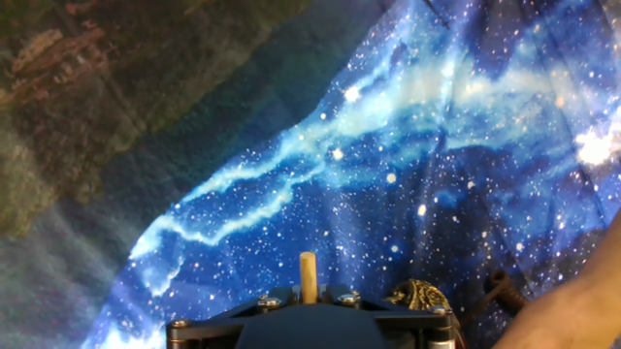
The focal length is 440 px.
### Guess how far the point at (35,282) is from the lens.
0.29 metres.

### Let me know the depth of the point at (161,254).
0.32 metres.

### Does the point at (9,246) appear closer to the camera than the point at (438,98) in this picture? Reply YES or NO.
YES.

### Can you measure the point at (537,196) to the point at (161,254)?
0.33 metres.

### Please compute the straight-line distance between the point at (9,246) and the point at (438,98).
0.33 metres.

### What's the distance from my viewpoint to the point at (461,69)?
0.37 metres.

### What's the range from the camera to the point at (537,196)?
0.41 metres.

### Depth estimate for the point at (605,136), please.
0.42 metres.

